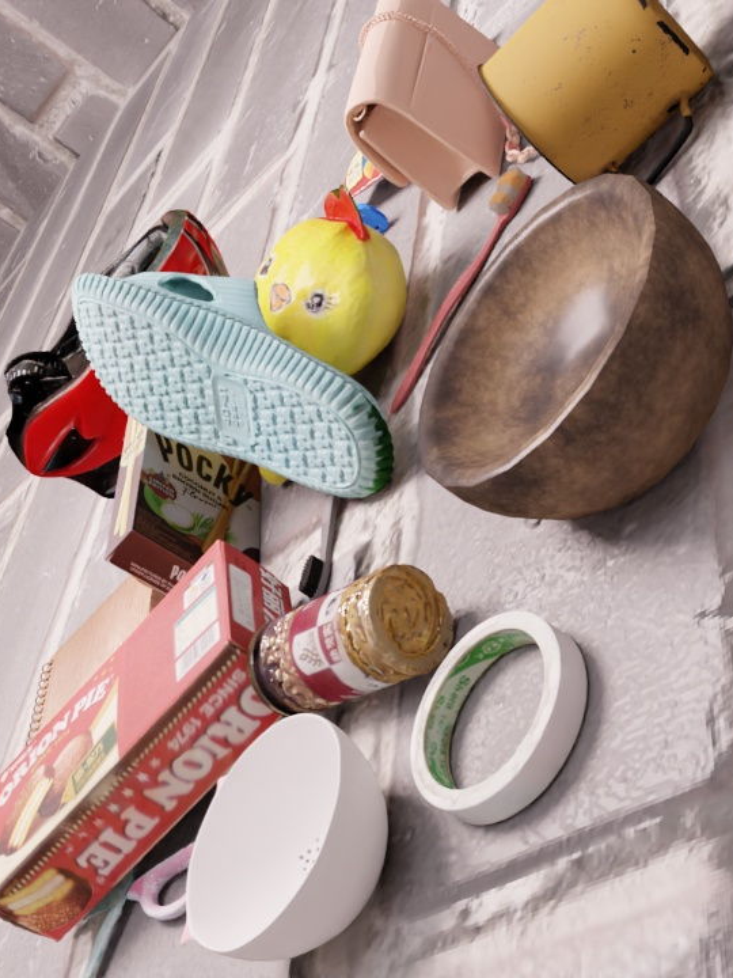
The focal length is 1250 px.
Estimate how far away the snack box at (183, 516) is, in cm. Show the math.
Edge pixels: (162, 435), (162, 591)
True size across the view: about 11.0 cm
Size in the image = 591 - 435 = 156 px
Depth = focal length * true size / size in the image = 1250 * 11.0 / 156 = 88.1 cm
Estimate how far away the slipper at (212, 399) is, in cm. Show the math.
Edge pixels: (72, 312), (387, 422)
True size across the view: about 22.0 cm
Size in the image = sqrt((387 - 72)^2 + (422 - 312)^2) = 334 px
Depth = focal length * true size / size in the image = 1250 * 22.0 / 334 = 82.3 cm
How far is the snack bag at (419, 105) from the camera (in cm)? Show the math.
Edge pixels: (440, 2), (440, 206)
True size across the view: about 17.1 cm
Size in the image = 206 - 2 = 204 px
Depth = focal length * true size / size in the image = 1250 * 17.1 / 204 = 104.8 cm
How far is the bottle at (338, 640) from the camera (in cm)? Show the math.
Edge pixels: (251, 679), (450, 607)
True size across the view: about 10.8 cm
Size in the image = sqrt((450 - 251)^2 + (679 - 607)^2) = 212 px
Depth = focal length * true size / size in the image = 1250 * 10.8 / 212 = 63.7 cm
